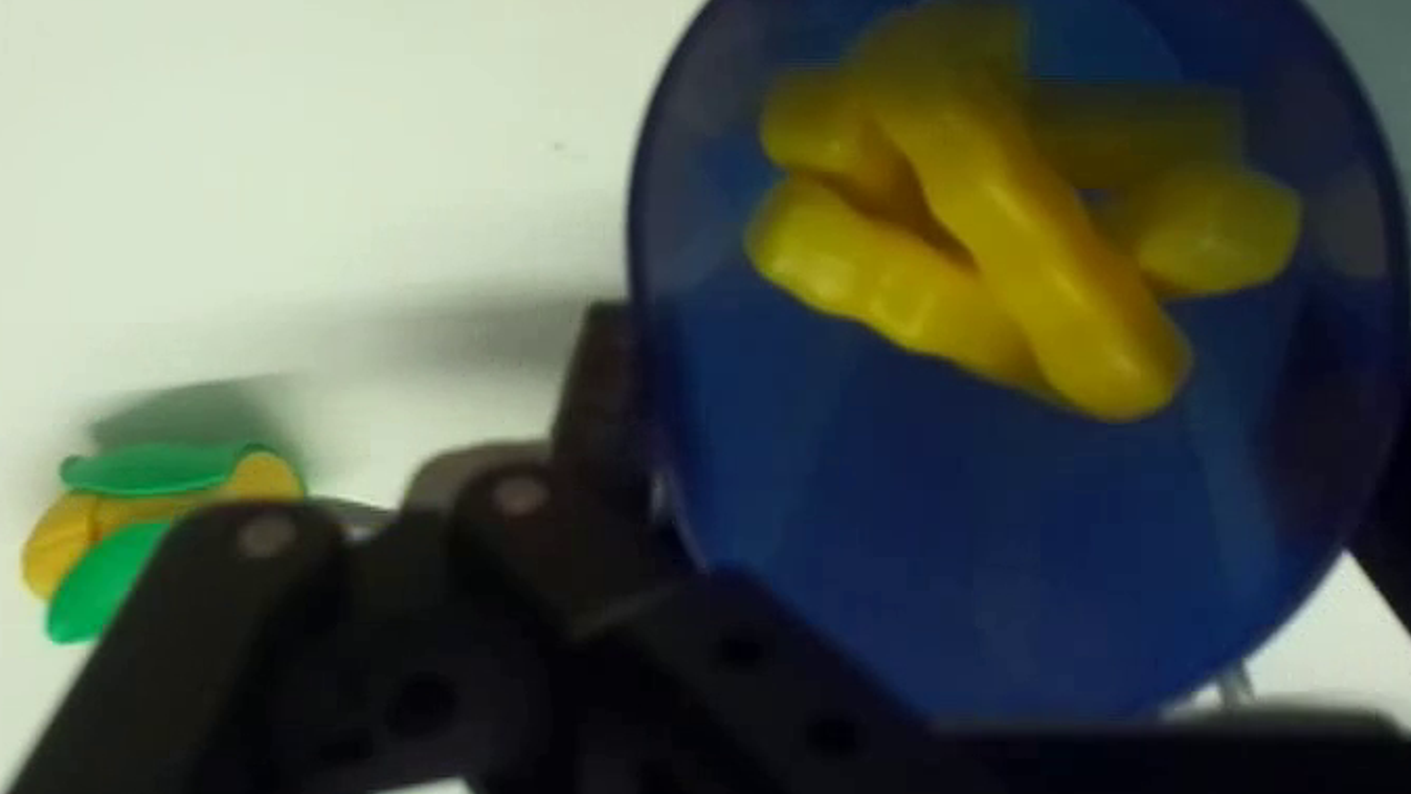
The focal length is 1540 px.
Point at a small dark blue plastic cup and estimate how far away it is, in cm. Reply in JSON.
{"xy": [1039, 556], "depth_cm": 15.2}
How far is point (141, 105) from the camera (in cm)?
36.6
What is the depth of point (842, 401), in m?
0.154
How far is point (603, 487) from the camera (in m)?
0.121
